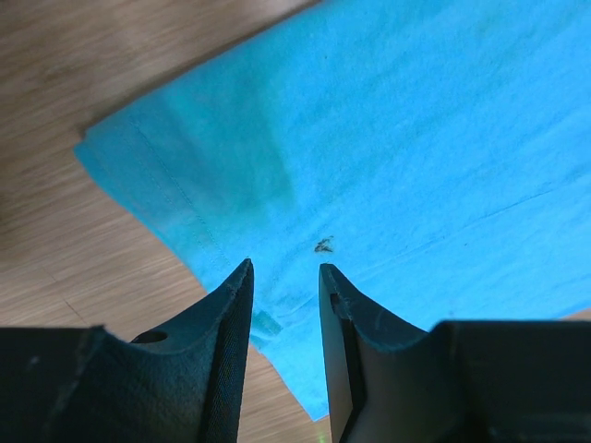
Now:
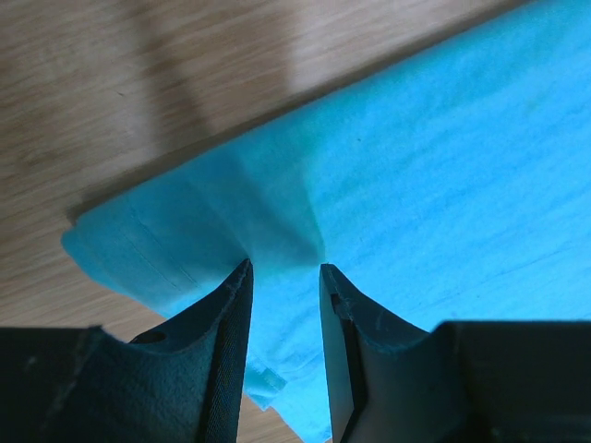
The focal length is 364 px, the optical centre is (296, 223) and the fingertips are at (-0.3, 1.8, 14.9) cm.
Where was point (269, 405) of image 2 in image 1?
[264, 351]
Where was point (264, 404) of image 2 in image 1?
[259, 345]
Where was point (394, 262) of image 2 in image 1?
[375, 196]
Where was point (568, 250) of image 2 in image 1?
[549, 193]
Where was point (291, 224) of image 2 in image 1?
[273, 147]
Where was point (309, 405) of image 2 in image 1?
[308, 366]
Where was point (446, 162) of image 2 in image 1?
[410, 87]
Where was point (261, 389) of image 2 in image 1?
[256, 329]
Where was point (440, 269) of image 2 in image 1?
[421, 208]
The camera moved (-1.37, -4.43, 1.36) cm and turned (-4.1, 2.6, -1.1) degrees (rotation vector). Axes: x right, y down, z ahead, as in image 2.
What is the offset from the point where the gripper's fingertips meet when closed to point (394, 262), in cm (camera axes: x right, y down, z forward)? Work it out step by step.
Match in image 1: (375, 196)
Lens distortion: small
Corrected for the turn = (375, 196) rotated by (4.1, -2.6, 1.1) degrees = (359, 171)
Disparity in y = 171 − 262 = -91 px
Pixels from centre = 171 − 223 = -52 px
Depth = (focal length × move down − pixels from centre × move ahead) / disparity = (364 × (-4.43) − (-52) × 1.36) / (-91) = (-1612.52 − (-70.72)) / (-91) = -1541.8 / (-91) = 16.9 cm
Right of the camera = (x − centre x) × depth / focal length = (394 − 296) × 16.9 / 364 = 4.5 cm
Down from the camera = (y − centre y) × depth / focal length = (262 − 223) × 16.9 / 364 = 1.8 cm
Offset = (right, down, depth) − fingertips = (4.5, 1.8, 16.9) − (-0.3, 1.8, 14.9) = (4.8, 0.0, 2.0) cm
Between the fingers? maybe
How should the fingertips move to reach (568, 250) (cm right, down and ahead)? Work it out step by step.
Match in image 1: (549, 193)
Lens distortion: small
Corrected for the turn = (549, 193) rotated by (4.1, -2.6, 1.1) degrees = (528, 172)
Disparity in y = 172 − 250 = -78 px
Pixels from centre = 172 − 223 = -51 px
Depth = (focal length × move down − pixels from centre × move ahead) / disparity = (364 × (-4.43) − (-51) × 1.36) / (-78) = (-1612.52 − (-69.36)) / (-78) = -1543.16 / (-78) = 19.8 cm
Right of the camera ≈ 15.0 cm
Down from the camera ≈ 1.5 cm
Offset = (right, down, depth) − fingertips = (15.0, 1.5, 19.8) − (-0.3, 1.8, 14.9) = (15.3, -0.3, 4.9) cm
Between the fingers? no
